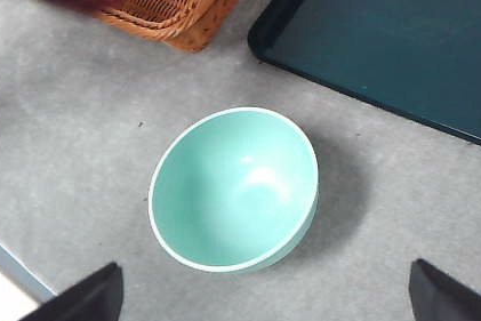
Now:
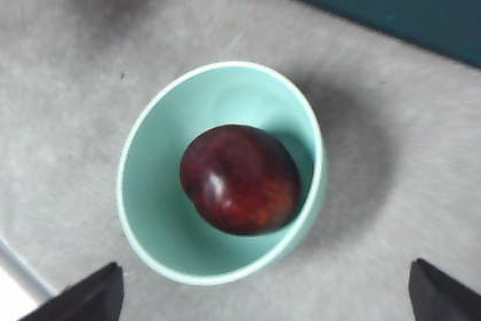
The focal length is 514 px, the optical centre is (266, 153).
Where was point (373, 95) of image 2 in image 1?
[350, 143]
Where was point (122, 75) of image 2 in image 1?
[140, 124]
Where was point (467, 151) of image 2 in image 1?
[422, 184]
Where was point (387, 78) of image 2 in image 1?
[361, 131]
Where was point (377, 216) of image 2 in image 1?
[354, 233]
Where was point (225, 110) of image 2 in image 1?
[239, 146]
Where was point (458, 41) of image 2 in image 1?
[413, 106]
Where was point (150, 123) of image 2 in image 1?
[176, 153]
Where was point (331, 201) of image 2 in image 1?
[317, 222]
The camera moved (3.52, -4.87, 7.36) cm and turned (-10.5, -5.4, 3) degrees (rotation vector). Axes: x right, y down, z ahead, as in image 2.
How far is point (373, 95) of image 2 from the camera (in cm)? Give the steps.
In image 1: (350, 143)
Lens distortion: small
Without the rotation = (350, 143) rotated by (10.5, 5.4, -3) degrees = (400, 40)
Parallax in y = 40 - 95 = -55 px
Pixels from centre = 40 - 153 = -113 px
Depth = (focal length * move down - pixels from centre * move ahead) / parallax = (514 * (-4.87) - (-113) * 7.36) / (-55) = (-2503.18 - (-831.68)) / (-55) = -1671.5 / (-55) = 30.4 cm
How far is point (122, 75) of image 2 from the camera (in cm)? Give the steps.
In image 1: (140, 124)
Lens distortion: small
Without the rotation = (140, 124) rotated by (10.5, 5.4, -3) degrees = (184, 34)
Parallax in x = 184 - 122 = 62 px
Pixels from centre = 184 - 266 = -82 px
Depth = (focal length * move right - pixels from centre * move ahead) / parallax = (514 * 3.52 - (-82) * 7.36) / 62 = (1809.28 - (-603.52)) / 62 = 2412.8 / 62 = 38.9 cm
